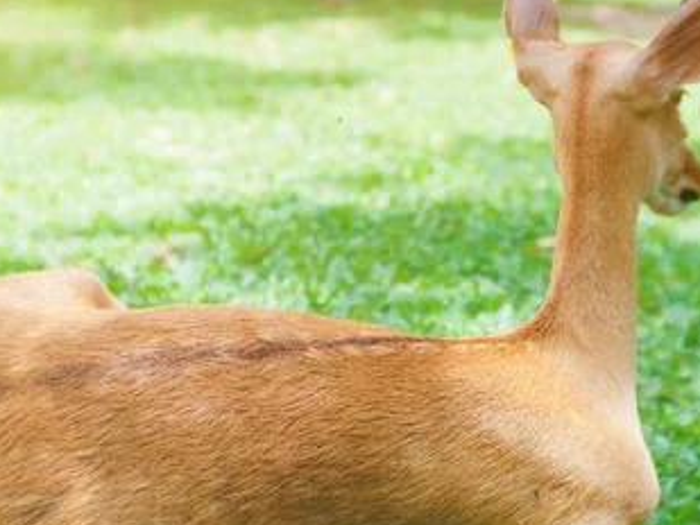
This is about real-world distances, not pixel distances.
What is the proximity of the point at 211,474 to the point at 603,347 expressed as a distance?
0.95 metres

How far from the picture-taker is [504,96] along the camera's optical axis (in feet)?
30.9

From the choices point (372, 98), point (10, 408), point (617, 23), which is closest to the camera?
point (10, 408)

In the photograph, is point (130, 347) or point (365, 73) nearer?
point (130, 347)

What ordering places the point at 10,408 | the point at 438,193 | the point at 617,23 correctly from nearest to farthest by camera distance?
the point at 10,408 < the point at 438,193 < the point at 617,23

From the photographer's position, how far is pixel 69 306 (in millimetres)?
3293

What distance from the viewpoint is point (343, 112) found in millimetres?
8426

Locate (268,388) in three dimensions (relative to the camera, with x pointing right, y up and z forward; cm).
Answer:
(-16, -25, 303)

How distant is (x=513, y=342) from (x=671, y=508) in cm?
90

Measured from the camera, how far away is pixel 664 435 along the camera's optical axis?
4355 millimetres

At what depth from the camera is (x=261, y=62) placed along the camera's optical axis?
10.4 meters

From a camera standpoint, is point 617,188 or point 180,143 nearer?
point 617,188

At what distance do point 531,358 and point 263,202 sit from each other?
2.94 meters

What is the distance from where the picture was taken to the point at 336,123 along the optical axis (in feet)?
26.3

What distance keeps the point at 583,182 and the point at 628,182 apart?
104 mm

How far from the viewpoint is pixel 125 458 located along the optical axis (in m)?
2.93

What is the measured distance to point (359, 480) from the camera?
300 cm

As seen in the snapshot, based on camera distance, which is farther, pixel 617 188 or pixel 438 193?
pixel 438 193

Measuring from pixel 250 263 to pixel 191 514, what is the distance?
2.29 m

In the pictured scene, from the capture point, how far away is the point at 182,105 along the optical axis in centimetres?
839

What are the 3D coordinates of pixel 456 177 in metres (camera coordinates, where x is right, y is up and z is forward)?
(0.50, 0.40, 7.13)

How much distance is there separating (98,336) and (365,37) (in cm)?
947

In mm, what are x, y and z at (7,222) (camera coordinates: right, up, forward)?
(-1226, 144, 5519)
